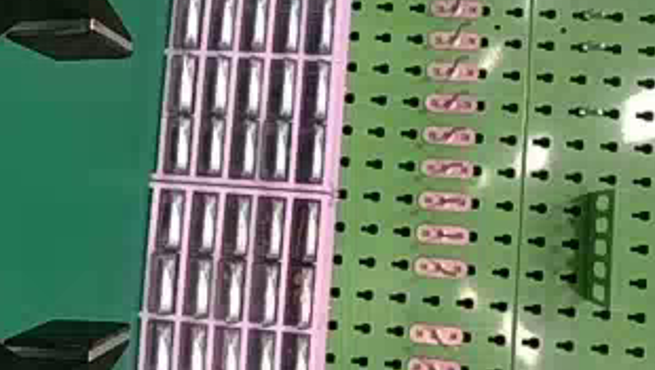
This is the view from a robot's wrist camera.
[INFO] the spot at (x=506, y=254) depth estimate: 67.4 cm
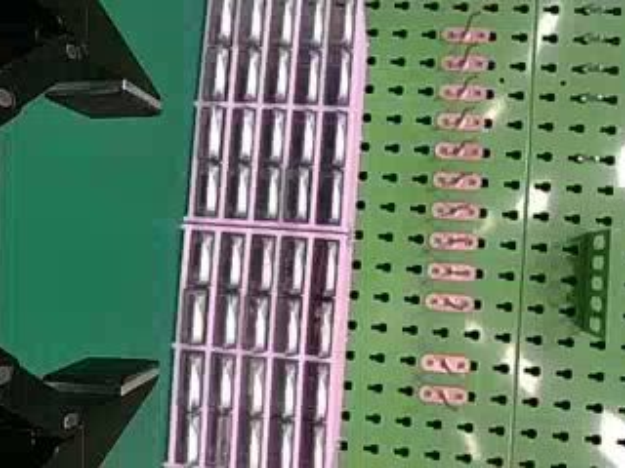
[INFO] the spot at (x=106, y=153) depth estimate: 45.3 cm
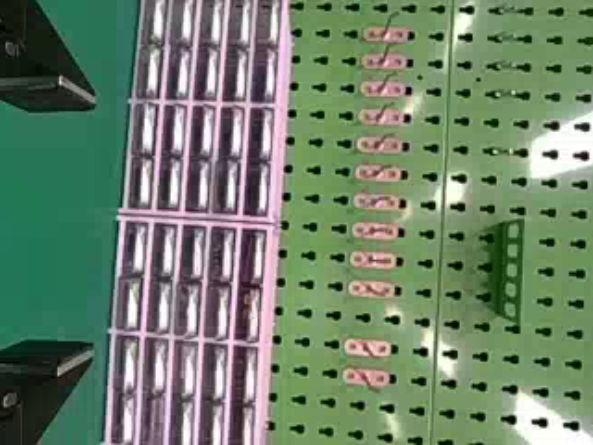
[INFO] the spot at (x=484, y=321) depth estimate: 68.5 cm
